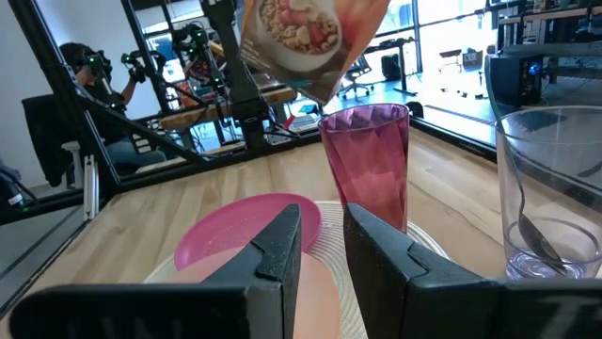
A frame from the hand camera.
Is it point x=302, y=145 or point x=474, y=214 that's closer to the camera?
Answer:
Point x=474, y=214
is point x=261, y=237 behind point x=459, y=82 depth-wise
Answer:
No
Checking: how far is point x=394, y=112 from my camera right now? Say it as you would aloud.
Answer:
Three hundred twenty-six millimetres
Point x=78, y=85 is how far from the camera? Say it as you would aloud.
Answer:
Seven hundred millimetres
Could you estimate how far point x=268, y=210 is from the camera? Say it as you would aloud.
Answer:
Four hundred eighty-six millimetres
